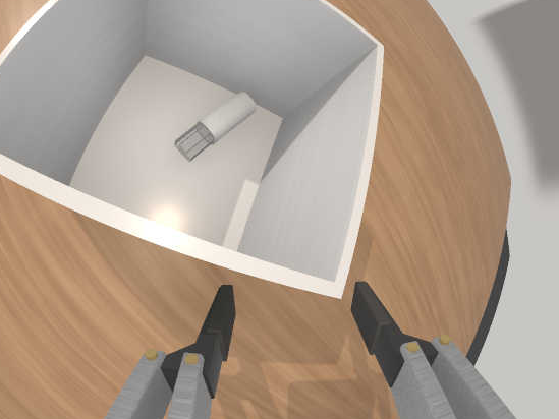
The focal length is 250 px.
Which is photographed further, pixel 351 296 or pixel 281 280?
pixel 351 296

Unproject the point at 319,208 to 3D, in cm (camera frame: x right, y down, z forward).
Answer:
(1.2, 0.0, 7.1)

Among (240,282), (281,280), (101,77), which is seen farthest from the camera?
(240,282)

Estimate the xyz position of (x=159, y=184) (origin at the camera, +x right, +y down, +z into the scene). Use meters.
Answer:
(-0.058, -0.013, 0.109)

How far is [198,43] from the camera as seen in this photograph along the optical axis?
0.096 meters

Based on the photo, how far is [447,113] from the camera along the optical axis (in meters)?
0.277

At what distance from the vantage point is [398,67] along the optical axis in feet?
0.744

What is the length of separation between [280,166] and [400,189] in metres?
0.133

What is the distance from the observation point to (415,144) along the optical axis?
0.713 feet

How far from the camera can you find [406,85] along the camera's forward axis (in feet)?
0.748

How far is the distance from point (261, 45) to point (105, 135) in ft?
0.282

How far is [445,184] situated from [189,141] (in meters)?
0.273

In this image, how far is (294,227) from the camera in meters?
0.080

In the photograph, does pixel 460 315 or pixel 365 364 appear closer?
pixel 365 364

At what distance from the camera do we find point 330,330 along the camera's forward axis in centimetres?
14.9

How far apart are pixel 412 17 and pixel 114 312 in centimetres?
54.4

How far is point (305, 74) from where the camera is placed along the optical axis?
0.103 metres

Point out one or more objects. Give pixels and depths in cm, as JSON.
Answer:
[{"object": "plug", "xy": [215, 125], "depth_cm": 10.9}, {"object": "bin", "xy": [162, 88], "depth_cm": 11.2}]
